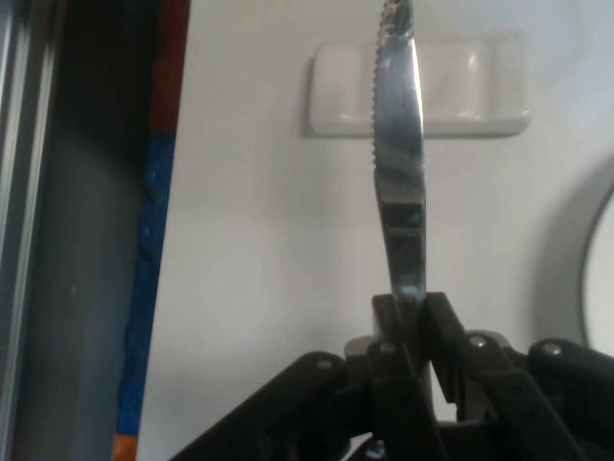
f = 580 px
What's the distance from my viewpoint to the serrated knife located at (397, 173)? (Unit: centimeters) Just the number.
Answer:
16.9
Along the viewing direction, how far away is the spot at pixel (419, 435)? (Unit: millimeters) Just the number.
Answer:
98
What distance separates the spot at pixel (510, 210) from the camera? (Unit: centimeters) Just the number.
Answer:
28.3
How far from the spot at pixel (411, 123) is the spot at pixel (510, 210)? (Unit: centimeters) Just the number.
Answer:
14.0
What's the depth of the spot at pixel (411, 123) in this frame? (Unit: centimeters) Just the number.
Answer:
16.4
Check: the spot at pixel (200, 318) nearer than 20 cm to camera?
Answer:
no
